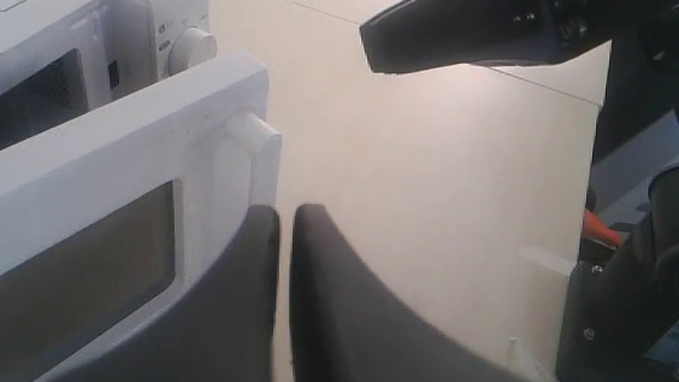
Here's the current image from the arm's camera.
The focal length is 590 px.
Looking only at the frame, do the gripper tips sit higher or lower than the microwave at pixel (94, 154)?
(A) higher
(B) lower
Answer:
(B) lower
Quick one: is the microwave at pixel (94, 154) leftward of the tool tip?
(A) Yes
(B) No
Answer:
(A) Yes
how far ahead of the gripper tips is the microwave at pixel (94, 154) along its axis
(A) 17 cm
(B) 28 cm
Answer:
(A) 17 cm
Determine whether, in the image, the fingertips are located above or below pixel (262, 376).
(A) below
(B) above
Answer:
(B) above
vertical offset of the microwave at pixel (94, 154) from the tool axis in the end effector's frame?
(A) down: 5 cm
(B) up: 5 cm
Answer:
(A) down: 5 cm
